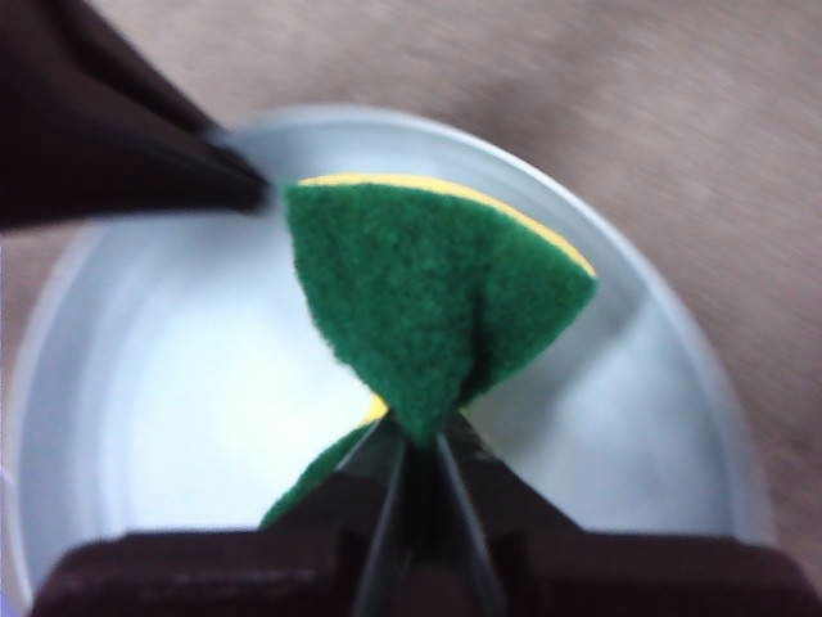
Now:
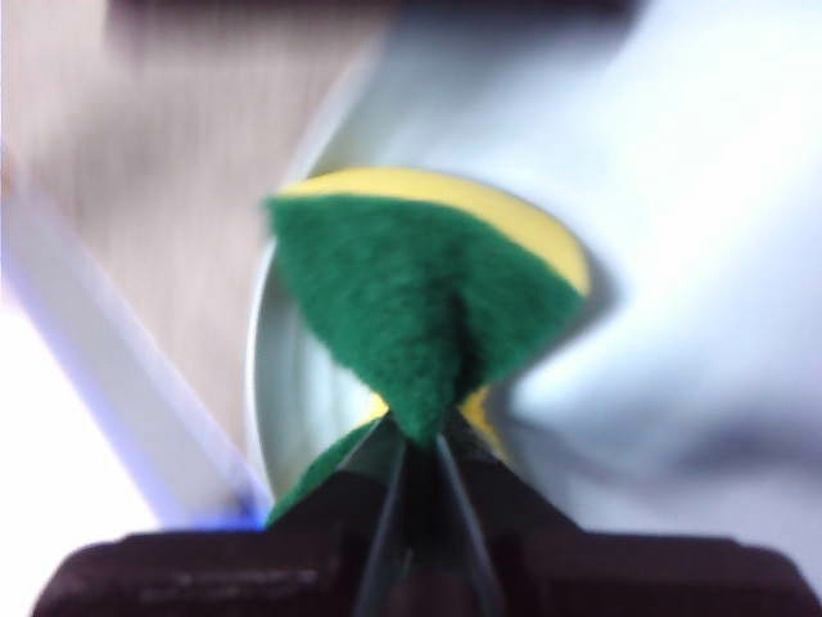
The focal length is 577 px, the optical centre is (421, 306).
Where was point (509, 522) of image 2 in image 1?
on the gripper
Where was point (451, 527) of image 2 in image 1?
on the gripper
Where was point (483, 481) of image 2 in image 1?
on the gripper
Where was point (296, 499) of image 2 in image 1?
on the gripper
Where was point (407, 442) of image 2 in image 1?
on the gripper
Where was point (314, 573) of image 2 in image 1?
on the gripper
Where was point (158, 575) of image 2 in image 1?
on the gripper
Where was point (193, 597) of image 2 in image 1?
on the gripper
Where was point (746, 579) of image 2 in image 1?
on the gripper
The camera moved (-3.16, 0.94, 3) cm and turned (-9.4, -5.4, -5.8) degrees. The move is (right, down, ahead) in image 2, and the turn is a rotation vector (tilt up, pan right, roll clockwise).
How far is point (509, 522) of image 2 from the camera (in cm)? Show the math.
Match in image 1: it moves with the camera, so can't triangulate
Depth ≈ 8.2 cm
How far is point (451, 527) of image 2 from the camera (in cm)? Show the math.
Match in image 1: it moves with the camera, so can't triangulate
Depth ≈ 9.5 cm
